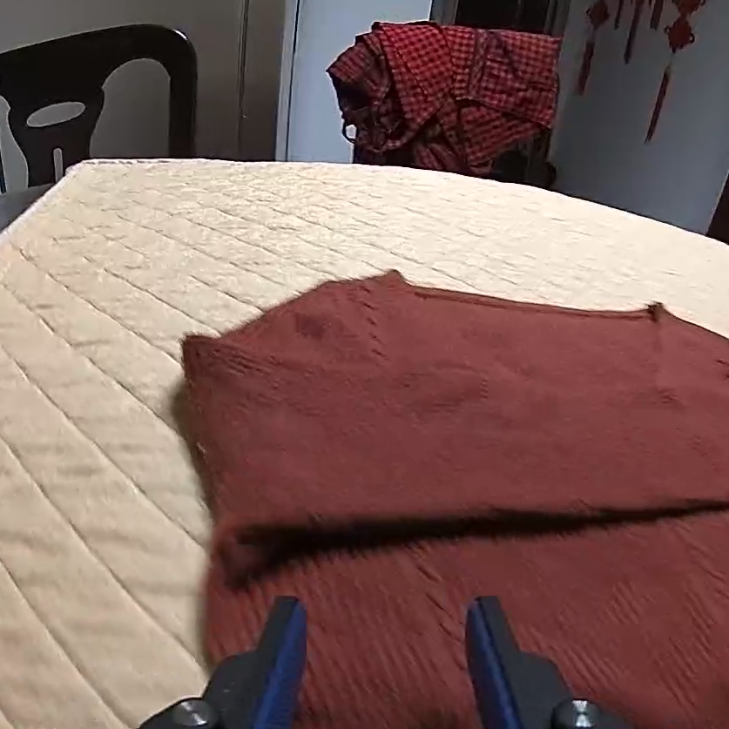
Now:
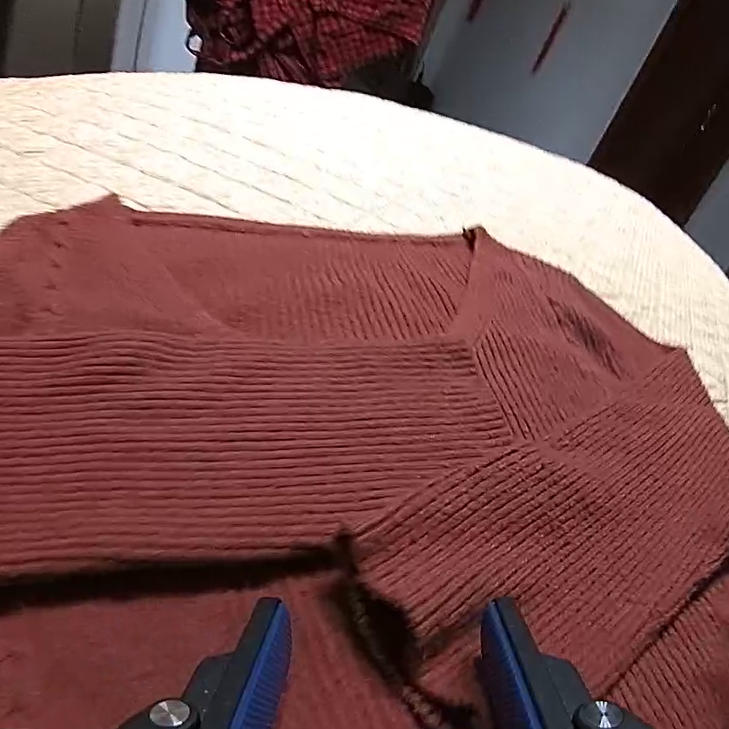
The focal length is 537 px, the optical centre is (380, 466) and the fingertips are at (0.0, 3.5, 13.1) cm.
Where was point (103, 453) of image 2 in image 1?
[463, 447]
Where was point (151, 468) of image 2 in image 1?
[506, 460]
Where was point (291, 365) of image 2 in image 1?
[568, 401]
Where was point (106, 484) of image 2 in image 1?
[473, 466]
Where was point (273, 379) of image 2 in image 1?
[560, 410]
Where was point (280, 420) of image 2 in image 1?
[576, 435]
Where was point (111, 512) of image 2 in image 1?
[484, 483]
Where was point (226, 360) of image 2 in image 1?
[526, 396]
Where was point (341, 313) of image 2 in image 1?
[585, 368]
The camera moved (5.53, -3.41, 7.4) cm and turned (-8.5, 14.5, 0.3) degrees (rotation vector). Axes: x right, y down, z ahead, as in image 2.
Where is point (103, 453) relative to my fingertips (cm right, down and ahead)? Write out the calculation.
Match in image 1: (463, 447)
Lens distortion: too large to triangulate
Depth by eye ≈ 12.7 cm
Right of the camera ≈ -7.2 cm
Down from the camera ≈ -0.4 cm
From the fingertips = (right, down, depth) − fingertips = (-7.2, -0.4, 12.7) − (0.0, 3.5, 13.1) = (-7.2, -3.9, -0.4) cm
Between the fingers? no
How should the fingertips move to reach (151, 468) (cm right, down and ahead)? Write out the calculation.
Match in image 1: (506, 460)
Lens distortion: too large to triangulate
Depth by eye ≈ 12.9 cm
Right of the camera ≈ -5.9 cm
Down from the camera ≈ 0.0 cm
From the fingertips = (right, down, depth) − fingertips = (-5.9, 0.0, 12.9) − (0.0, 3.5, 13.1) = (-5.9, -3.5, -0.2) cm
Between the fingers? no
